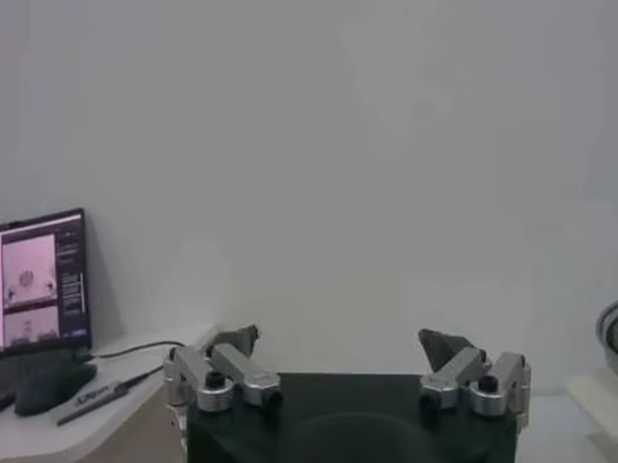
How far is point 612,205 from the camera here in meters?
0.615

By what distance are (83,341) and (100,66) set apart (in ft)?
1.636

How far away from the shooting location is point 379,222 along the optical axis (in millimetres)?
686

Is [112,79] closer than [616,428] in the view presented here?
No

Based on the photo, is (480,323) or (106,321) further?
(106,321)

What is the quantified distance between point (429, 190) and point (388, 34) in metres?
0.261

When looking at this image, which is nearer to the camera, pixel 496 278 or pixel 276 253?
pixel 496 278

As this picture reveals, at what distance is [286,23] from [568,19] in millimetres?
440

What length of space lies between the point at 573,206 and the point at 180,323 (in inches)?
27.21

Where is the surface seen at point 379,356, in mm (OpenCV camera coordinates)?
(119, 211, 694)

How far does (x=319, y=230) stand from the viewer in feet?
2.319

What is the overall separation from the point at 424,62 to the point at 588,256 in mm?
398

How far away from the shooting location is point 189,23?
2.424 ft

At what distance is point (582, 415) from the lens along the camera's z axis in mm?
580

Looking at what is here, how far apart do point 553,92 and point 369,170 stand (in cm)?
30.3

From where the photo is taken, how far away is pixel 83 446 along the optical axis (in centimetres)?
41.9

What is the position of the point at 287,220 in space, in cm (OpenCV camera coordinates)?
(-3.6, -1.8, 71.6)

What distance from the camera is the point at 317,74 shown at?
2.286 ft

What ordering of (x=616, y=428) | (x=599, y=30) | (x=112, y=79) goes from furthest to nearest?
(x=112, y=79)
(x=599, y=30)
(x=616, y=428)

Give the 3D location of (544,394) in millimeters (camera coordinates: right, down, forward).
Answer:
(375, 259, 640)

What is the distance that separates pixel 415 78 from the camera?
665 millimetres

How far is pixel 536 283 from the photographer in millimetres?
642

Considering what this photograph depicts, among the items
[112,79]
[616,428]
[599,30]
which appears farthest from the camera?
[112,79]
